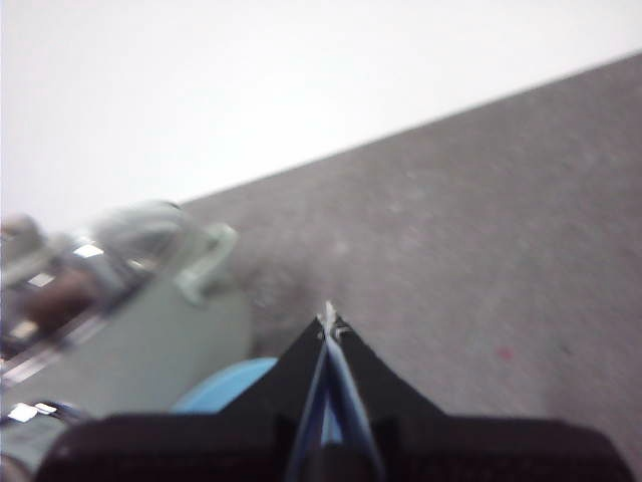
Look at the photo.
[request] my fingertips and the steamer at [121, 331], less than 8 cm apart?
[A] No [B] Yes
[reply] [A]
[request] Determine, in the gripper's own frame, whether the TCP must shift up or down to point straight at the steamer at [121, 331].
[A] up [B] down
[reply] [B]
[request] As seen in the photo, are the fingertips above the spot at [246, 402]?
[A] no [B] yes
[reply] [B]
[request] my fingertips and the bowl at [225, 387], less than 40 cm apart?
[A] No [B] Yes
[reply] [B]
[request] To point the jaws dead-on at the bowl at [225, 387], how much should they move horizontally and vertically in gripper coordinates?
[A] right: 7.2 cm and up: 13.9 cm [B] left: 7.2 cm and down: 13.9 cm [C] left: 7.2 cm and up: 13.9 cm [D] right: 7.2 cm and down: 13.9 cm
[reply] [B]
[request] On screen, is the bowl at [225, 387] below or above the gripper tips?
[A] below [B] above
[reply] [A]
